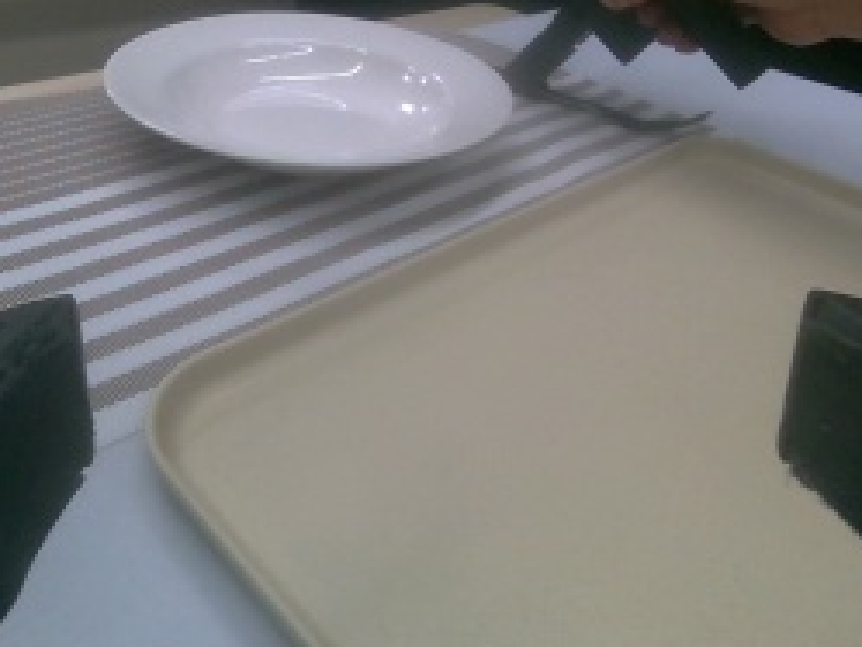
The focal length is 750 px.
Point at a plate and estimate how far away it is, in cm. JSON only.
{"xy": [302, 84], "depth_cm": 45.6}
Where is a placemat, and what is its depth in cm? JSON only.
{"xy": [60, 226], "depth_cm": 32.2}
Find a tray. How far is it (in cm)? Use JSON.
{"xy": [195, 448], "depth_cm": 22.5}
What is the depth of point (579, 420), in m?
0.25
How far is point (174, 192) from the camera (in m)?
0.35
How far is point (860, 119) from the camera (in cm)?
51.9
